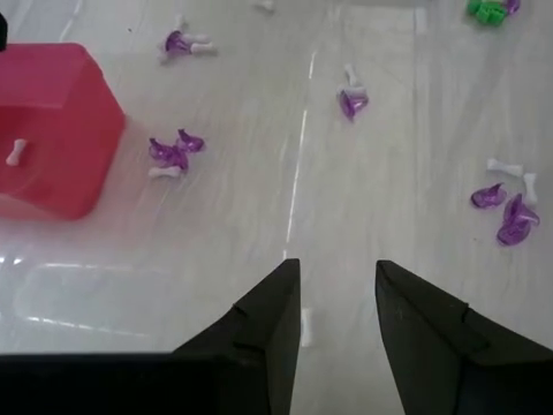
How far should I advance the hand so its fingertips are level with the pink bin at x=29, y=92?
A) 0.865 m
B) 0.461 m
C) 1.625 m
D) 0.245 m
D
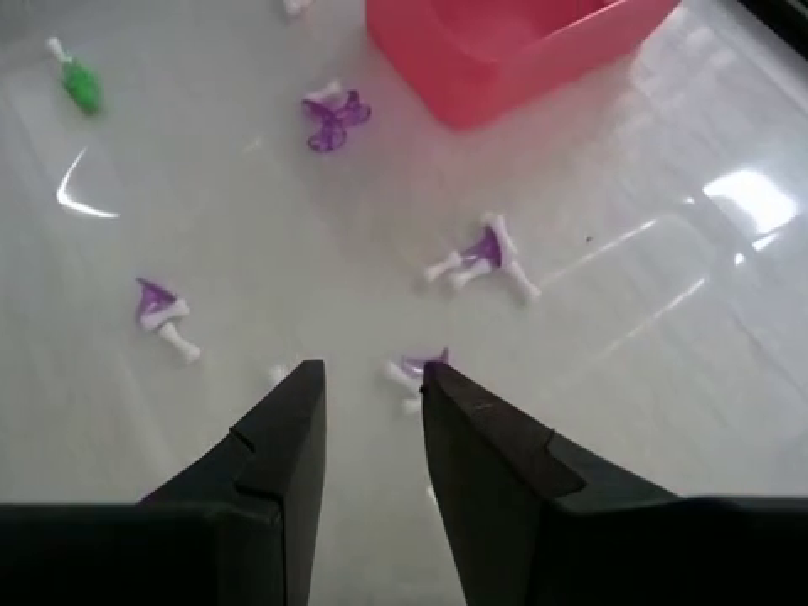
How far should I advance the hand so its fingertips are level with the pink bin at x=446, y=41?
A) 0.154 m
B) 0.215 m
B
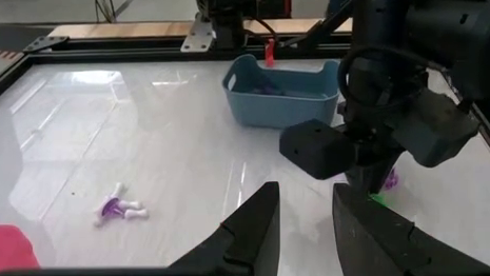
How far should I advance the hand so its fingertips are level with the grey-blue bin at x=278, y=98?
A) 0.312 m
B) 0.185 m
A
